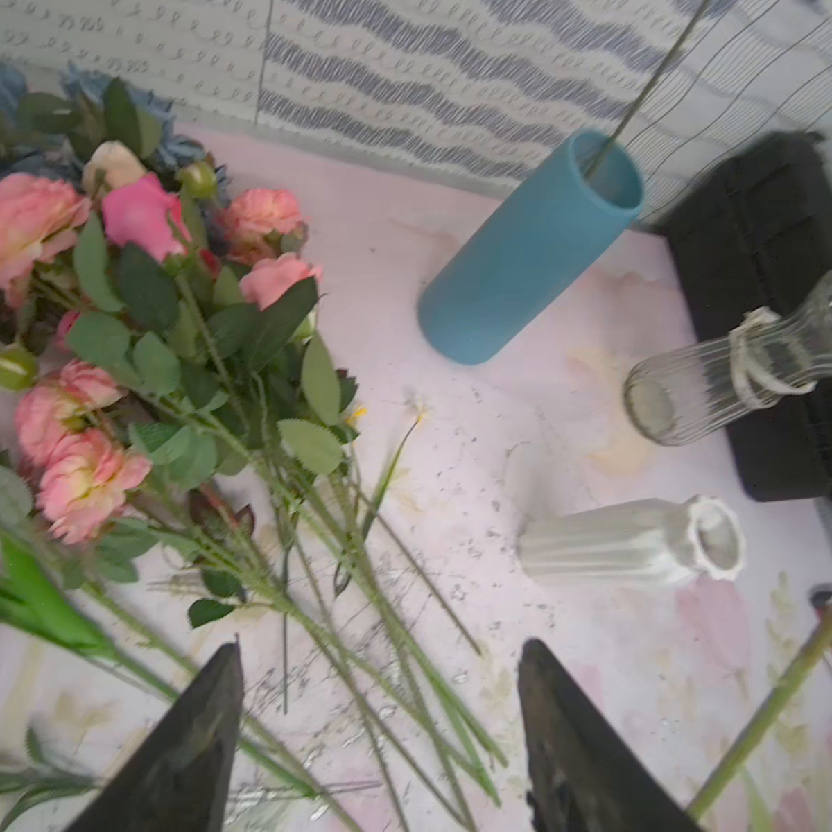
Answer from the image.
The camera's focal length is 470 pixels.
end-effector offset to the blue cylinder vase at (531, 245):
11.3 centimetres right, 3.0 centimetres up and 30.0 centimetres forward
camera depth of the white ribbed vase at (633, 539):
33.2 centimetres
the white ribbed vase at (633, 539) horizontal side vs hand:
right
